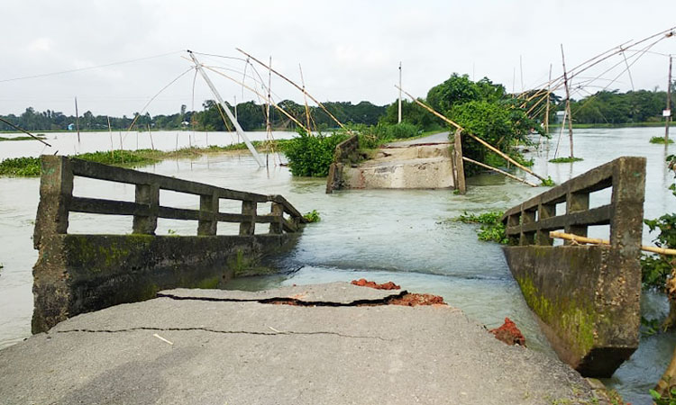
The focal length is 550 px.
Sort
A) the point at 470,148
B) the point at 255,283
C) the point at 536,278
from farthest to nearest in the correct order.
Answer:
the point at 470,148, the point at 255,283, the point at 536,278

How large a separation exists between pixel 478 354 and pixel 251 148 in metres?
25.6

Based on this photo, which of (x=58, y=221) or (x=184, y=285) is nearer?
(x=58, y=221)

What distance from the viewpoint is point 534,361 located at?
3.59m

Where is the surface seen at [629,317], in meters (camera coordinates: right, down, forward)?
(1.90, 0.75, 3.59)

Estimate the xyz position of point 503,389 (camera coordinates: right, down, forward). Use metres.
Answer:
(0.96, 1.08, 3.18)

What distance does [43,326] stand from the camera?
14.4 ft

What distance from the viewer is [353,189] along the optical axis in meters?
18.4

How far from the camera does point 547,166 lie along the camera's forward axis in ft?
86.4

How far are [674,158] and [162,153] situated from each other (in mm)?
37587

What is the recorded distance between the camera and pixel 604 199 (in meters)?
14.6

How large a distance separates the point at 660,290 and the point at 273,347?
4.76m

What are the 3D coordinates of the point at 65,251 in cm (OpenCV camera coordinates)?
(-215, 39, 433)

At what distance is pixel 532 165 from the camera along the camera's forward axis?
26234 mm

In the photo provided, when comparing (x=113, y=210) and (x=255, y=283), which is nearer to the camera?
(x=113, y=210)

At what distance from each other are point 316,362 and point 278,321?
0.85 metres

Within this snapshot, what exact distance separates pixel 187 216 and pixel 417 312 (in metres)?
2.96

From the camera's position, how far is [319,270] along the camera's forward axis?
816 centimetres

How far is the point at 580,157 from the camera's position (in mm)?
29531

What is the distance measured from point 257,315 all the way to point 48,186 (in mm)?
1950

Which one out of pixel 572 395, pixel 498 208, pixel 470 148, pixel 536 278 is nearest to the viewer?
pixel 572 395

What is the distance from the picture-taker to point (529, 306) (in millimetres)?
5828

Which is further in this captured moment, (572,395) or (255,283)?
(255,283)
